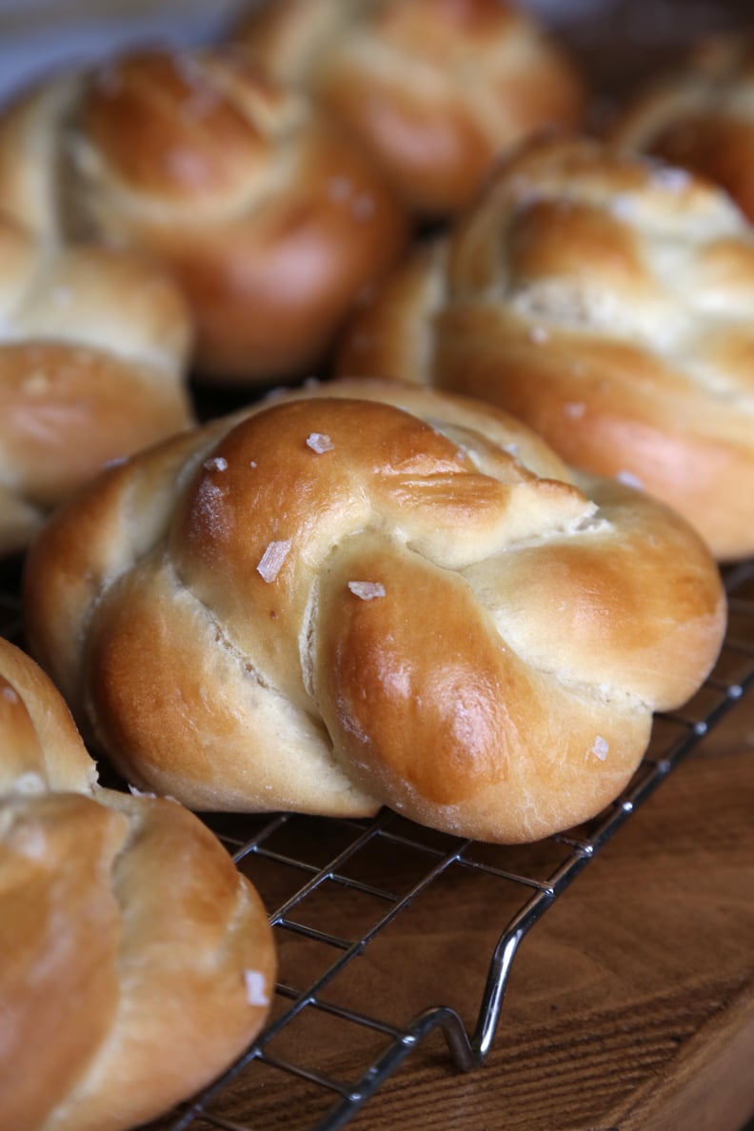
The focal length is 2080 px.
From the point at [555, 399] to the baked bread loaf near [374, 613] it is 93 millimetres.
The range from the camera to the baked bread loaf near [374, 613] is 295 millimetres.
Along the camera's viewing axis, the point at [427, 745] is 291 millimetres out.
